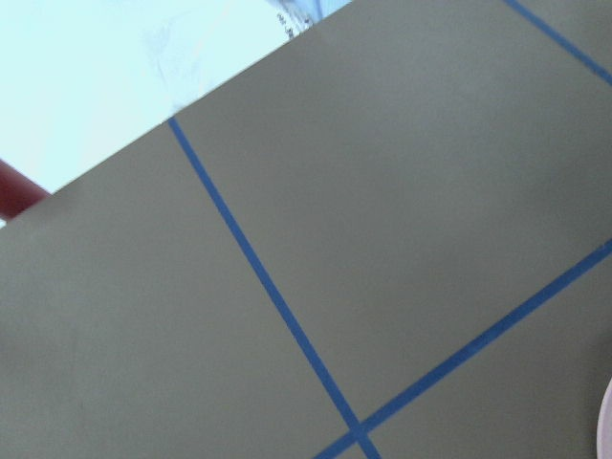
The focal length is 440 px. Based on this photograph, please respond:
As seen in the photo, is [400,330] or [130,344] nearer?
[400,330]

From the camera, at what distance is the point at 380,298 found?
412 millimetres

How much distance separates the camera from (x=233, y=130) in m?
0.51

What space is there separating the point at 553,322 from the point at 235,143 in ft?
1.19

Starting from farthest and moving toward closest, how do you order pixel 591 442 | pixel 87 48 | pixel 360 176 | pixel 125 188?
pixel 87 48
pixel 125 188
pixel 360 176
pixel 591 442

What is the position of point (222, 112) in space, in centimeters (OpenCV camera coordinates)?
(-9.9, -14.2, 52.6)

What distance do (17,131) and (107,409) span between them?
1.512ft

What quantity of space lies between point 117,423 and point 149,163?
278 mm

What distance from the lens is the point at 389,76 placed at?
0.51 meters

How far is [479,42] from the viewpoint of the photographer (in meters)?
0.50

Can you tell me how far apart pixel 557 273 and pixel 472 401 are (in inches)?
5.37

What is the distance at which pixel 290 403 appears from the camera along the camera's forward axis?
15.39 inches

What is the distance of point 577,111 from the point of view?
0.45 m

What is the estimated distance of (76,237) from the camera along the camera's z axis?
495 millimetres

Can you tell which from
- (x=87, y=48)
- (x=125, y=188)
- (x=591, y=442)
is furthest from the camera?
(x=87, y=48)

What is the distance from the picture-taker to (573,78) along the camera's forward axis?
46.6 centimetres

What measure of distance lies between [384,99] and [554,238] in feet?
0.74

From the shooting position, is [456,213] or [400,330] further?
[456,213]

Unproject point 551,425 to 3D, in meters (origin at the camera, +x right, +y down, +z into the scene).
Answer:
(0.194, 0.153, 0.351)

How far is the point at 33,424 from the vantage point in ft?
1.39

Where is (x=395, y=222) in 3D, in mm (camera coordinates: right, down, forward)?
(88, -10, 438)
